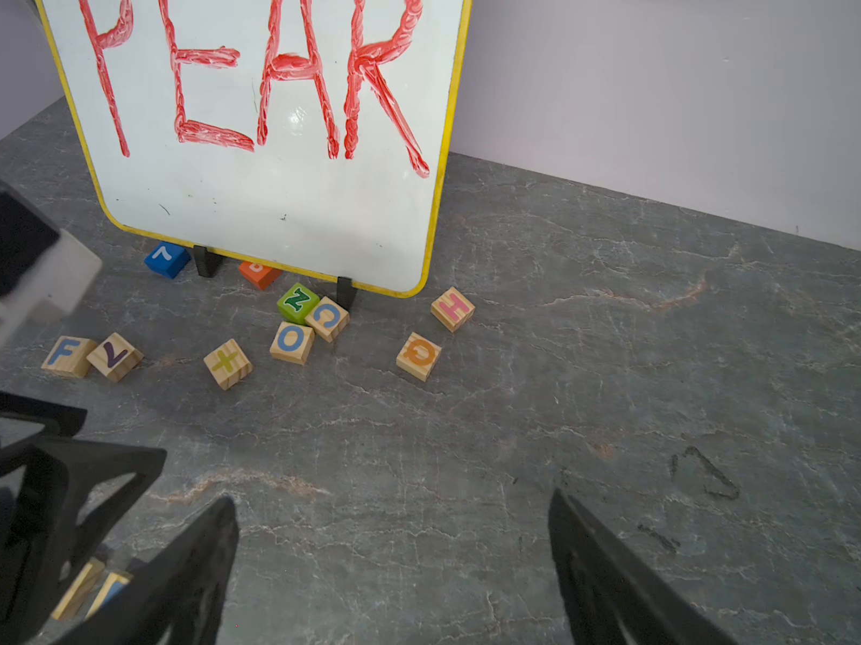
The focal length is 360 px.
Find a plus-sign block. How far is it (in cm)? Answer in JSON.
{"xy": [229, 366], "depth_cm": 31.3}
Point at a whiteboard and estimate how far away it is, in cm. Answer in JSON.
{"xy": [311, 195], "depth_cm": 31.4}
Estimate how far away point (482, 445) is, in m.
0.29
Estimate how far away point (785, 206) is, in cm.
41.0
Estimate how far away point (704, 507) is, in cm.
27.1
